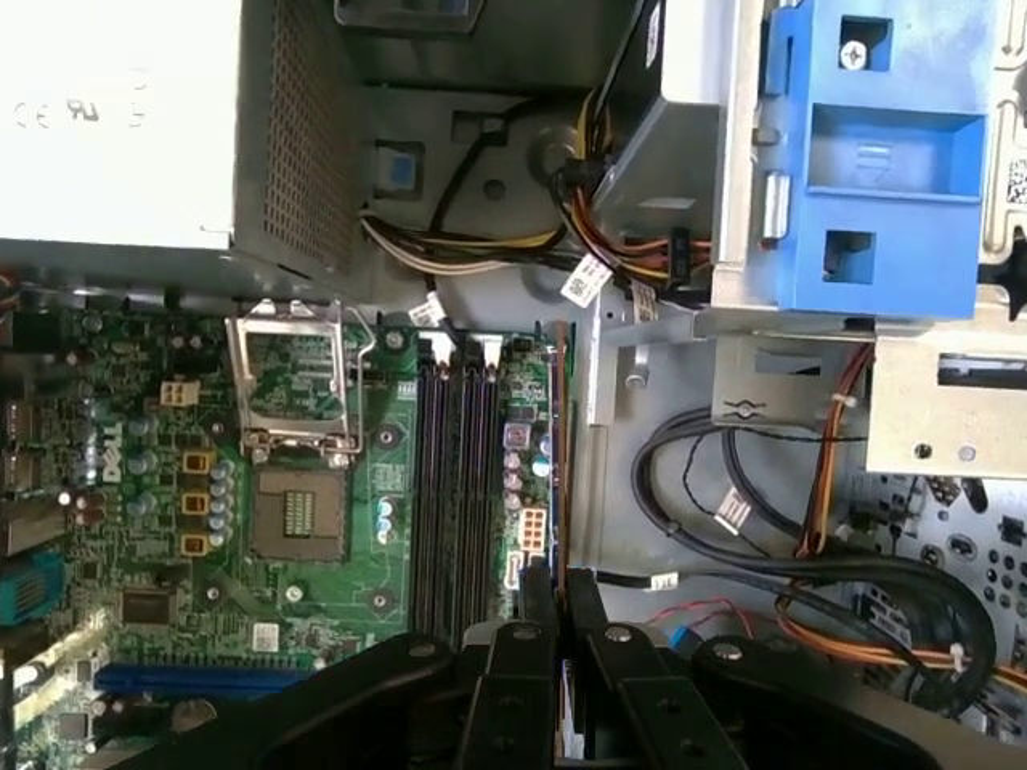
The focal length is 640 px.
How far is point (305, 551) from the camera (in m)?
0.281
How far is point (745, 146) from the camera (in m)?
0.132
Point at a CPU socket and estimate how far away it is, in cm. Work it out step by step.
Pixel: (297, 510)
Edge pixels: (251, 513), (345, 516)
Size in the image = √((345 - 251)² + (516 - 513)²) = 94 px
True size ≈ 4.1 cm
Distance = focal length × true size / size in the image = 640 × 4.1 / 94 = 27.9 cm
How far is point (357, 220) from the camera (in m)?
0.256
